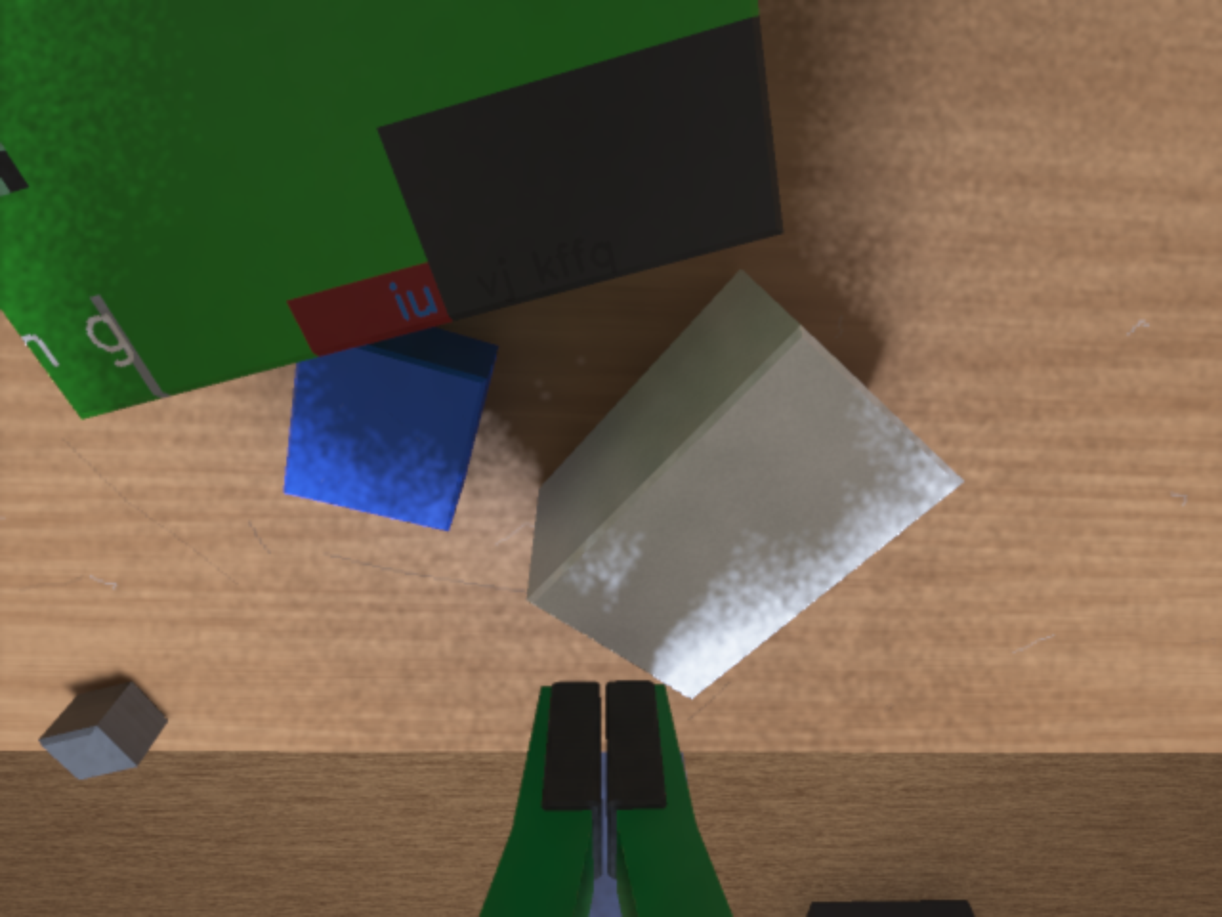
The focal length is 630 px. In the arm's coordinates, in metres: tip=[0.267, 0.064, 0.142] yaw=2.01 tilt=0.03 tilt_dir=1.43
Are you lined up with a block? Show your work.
Block: pixel (724, 495)
Going straight down, the gripper lands at: (596, 540)
Error right in the picture ~ 0.021 m
Error up in the picture ~ 0.038 m
Picture right, in the arm's axes = (cos(yaw), sin(yaw)) = (cos(2.01), sin(2.01)) = (-0.425, 0.905)
Picture up, in the arm's axes = (-sin(yaw), cos(yaw)) = (-0.905, -0.425)
Move = error right * picture right + error up * picture up = 0.021 * (-0.425, 0.905) + 0.038 * (-0.905, -0.425) = (-0.043, 0.003) m
Goal = tip + move = (0.267, 0.064) + (-0.043, 0.003) = (0.224, 0.067) m
Length of the move = sqrt((-0.043)**2 + 0.003**2) = 0.043 m
Lined up (within 0.02 m)? 0.043 >= 0.02, so no
